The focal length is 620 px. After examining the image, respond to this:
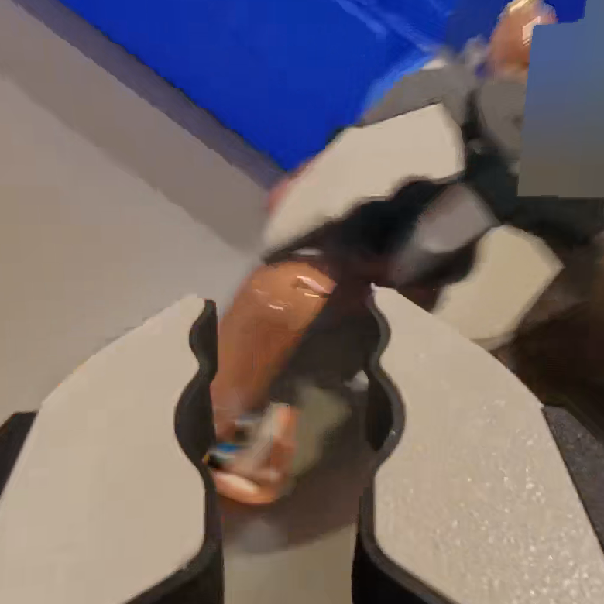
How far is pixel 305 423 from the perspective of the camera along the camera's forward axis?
26.7cm

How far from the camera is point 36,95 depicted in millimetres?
325

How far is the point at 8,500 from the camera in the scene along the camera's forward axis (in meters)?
0.076

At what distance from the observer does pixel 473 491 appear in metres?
0.079

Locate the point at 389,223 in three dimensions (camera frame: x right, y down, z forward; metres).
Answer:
(0.035, -0.030, 0.254)

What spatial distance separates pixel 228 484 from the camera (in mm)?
184

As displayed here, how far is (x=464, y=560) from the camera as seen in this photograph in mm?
70

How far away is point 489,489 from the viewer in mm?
79

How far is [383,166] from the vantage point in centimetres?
20.2

